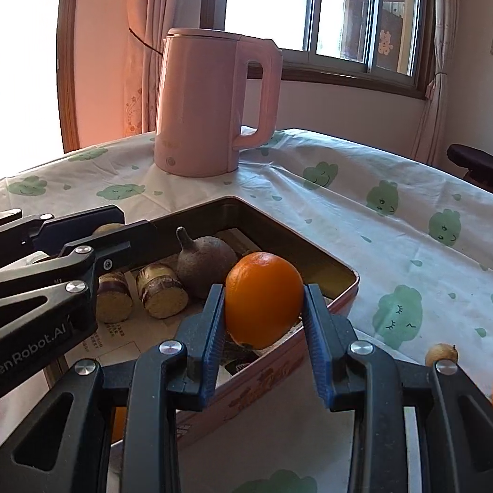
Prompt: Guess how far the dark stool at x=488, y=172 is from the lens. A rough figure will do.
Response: about 56in

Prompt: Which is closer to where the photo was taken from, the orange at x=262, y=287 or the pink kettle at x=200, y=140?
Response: the orange

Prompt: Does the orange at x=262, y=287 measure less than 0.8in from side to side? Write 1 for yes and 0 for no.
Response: 0

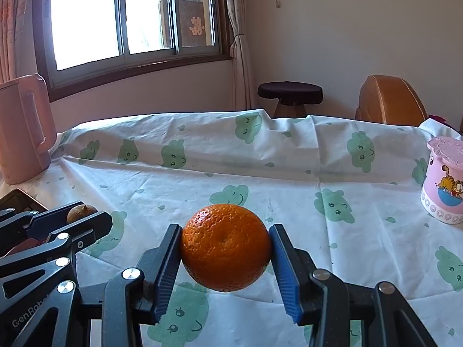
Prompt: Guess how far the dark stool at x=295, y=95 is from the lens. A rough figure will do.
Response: about 69in

